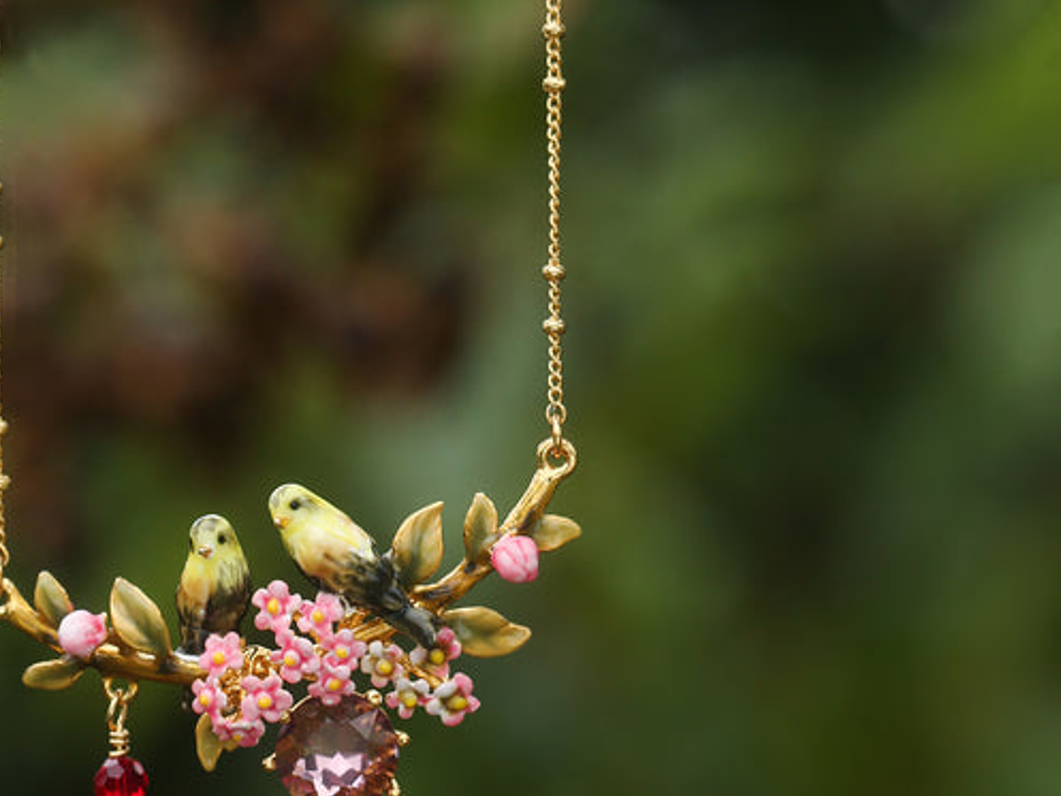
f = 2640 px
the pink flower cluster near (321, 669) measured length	24 mm
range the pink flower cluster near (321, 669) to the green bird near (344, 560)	10 mm
